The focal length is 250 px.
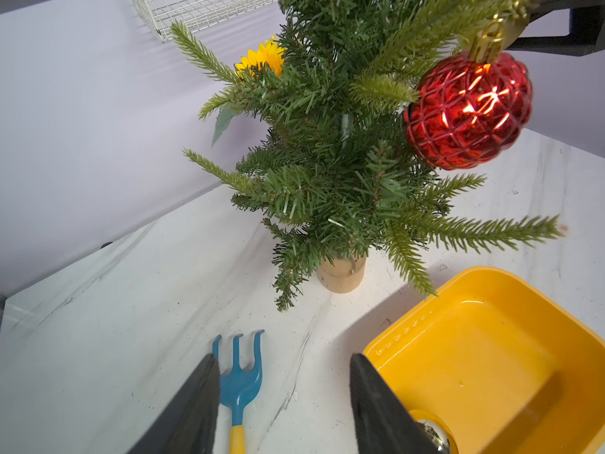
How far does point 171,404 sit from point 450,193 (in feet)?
0.707

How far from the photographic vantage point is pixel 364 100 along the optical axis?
0.162m

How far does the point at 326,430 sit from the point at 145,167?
0.531 m

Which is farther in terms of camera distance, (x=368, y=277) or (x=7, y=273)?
(x=7, y=273)

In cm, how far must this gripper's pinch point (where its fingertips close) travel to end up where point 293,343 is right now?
29.4

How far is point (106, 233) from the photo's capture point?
53.7 centimetres

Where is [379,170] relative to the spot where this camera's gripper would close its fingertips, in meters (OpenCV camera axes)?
(0.056, -0.085, 0.078)

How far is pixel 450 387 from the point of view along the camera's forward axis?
1.056 ft

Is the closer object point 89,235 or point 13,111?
point 13,111

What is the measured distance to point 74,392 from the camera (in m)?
0.355

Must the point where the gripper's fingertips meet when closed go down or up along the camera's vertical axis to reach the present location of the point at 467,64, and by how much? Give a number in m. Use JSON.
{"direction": "up", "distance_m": 0.123}

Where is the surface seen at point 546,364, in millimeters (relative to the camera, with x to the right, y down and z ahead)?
(295, 156, 327)

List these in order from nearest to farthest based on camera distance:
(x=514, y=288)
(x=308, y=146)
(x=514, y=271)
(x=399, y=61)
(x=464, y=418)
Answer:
1. (x=399, y=61)
2. (x=308, y=146)
3. (x=464, y=418)
4. (x=514, y=288)
5. (x=514, y=271)

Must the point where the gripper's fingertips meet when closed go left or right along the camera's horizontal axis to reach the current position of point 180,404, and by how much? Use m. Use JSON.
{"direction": "left", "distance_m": 0.026}

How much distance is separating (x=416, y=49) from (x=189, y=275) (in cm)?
44.5

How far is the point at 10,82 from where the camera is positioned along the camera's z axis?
33.6 cm

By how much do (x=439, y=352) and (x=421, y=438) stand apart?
337mm

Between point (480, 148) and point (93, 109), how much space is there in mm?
542

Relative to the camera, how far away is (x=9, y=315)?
43.9 cm

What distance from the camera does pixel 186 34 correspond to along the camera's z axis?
21.4 cm

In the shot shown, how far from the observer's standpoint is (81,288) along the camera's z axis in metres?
0.459

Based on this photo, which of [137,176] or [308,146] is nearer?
[308,146]

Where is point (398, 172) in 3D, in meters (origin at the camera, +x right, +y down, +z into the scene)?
(0.066, -0.035, 0.180)

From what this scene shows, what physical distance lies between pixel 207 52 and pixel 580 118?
0.753 metres

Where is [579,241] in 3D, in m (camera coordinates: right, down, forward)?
(0.433, 0.021, 0.423)

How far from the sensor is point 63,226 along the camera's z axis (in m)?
0.481

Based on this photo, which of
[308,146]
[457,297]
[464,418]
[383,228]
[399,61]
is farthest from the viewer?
[457,297]
